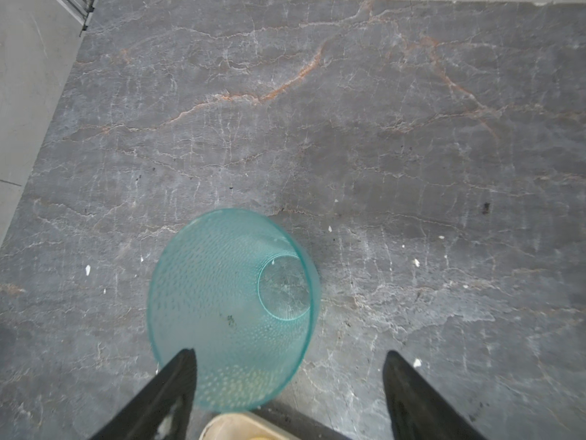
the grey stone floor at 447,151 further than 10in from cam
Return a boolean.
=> False
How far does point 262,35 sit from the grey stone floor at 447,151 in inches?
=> 8.6in
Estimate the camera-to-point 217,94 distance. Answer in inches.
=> 10.5in
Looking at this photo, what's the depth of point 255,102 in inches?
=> 10.0in
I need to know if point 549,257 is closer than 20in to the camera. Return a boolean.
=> True
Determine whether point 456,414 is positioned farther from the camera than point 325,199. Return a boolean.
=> False
